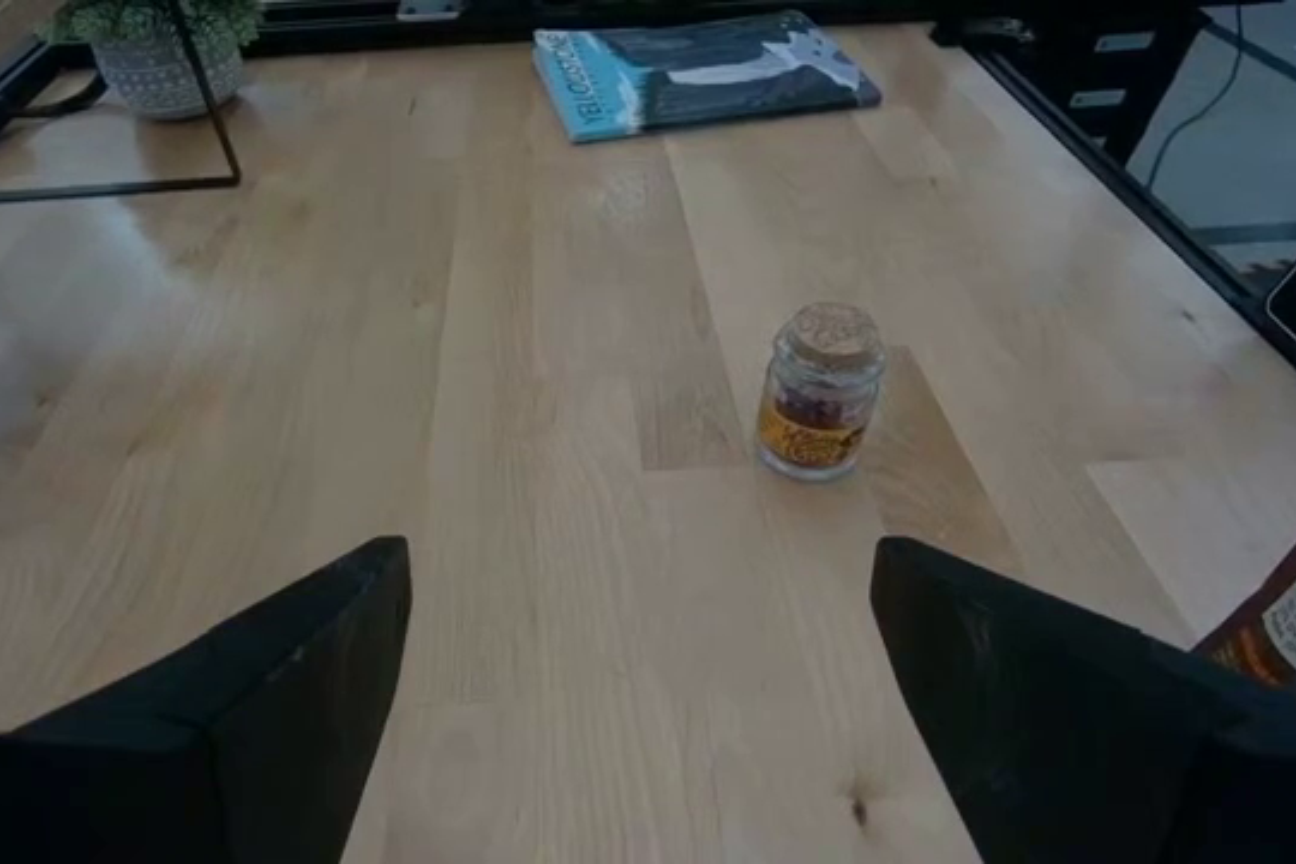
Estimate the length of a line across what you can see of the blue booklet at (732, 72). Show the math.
Actual size ≈ 21.5 cm
Edge pixels: (548, 86), (852, 64)
Size in pixels = √((852 - 548)² + (86 - 64)²) = 305 px
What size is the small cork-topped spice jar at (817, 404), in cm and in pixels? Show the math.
Actual size ≈ 6.5 cm
Edge pixels: (802, 479), (839, 306)
Size in pixels = √((839 - 802)² + (479 - 306)²) = 177 px
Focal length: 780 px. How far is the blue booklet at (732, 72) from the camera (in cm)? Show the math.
Depth = focal length × actual size / size in pixels = 780 × 21.5 / 305 = 55.0 cm
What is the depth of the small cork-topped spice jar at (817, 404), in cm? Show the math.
Depth = focal length × actual size / size in pixels = 780 × 6.5 / 177 = 28.6 cm
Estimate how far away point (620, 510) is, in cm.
28.9
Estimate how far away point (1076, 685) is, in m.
0.069
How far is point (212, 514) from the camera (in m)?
0.294
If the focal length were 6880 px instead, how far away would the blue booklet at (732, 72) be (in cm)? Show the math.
Depth = focal length × actual size / size in pixels = 6880 × 21.5 / 305 = 485.0 cm
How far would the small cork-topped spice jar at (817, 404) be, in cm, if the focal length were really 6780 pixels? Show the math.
Depth = focal length × actual size / size in pixels = 6780 × 6.5 / 177 = 249.0 cm
